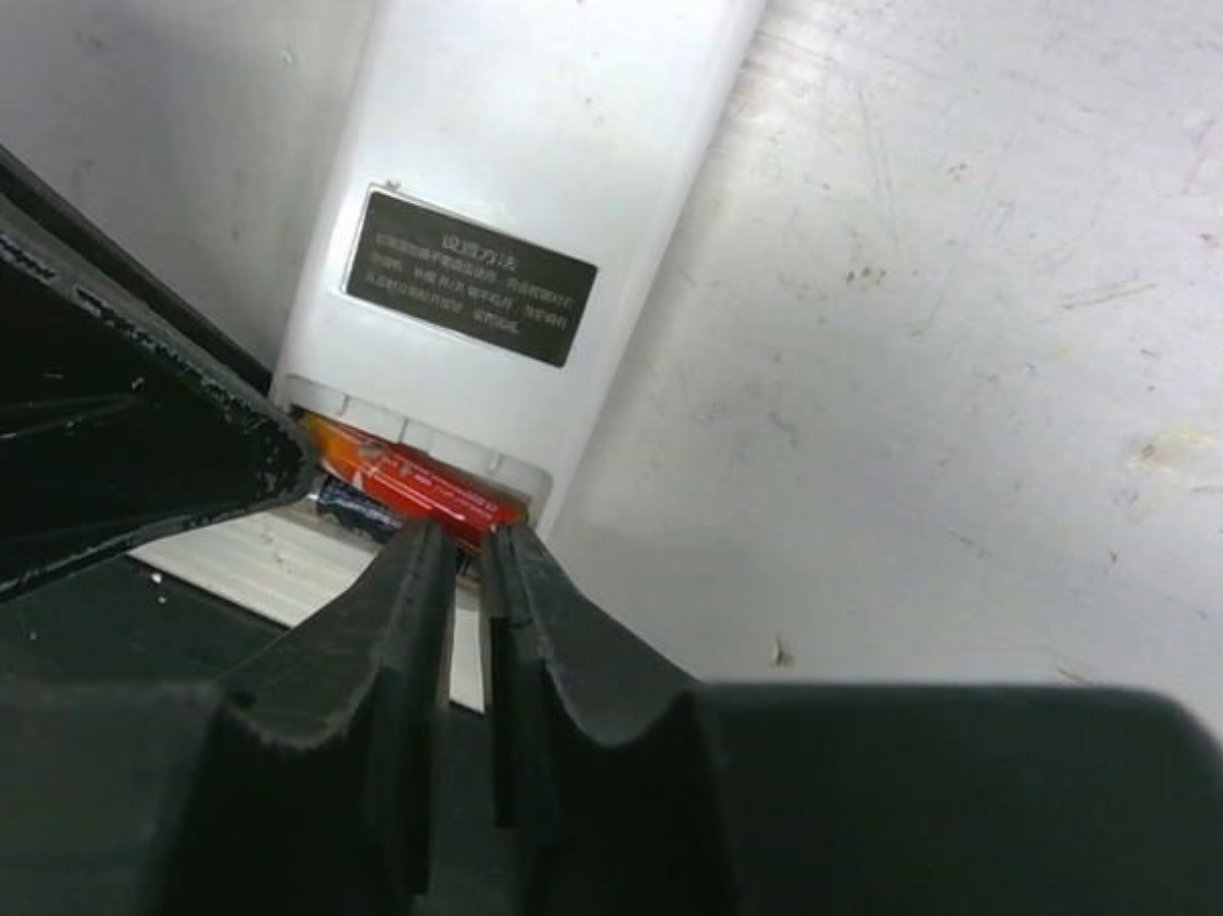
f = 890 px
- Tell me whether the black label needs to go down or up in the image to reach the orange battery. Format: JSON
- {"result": "down"}
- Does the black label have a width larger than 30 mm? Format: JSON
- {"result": false}
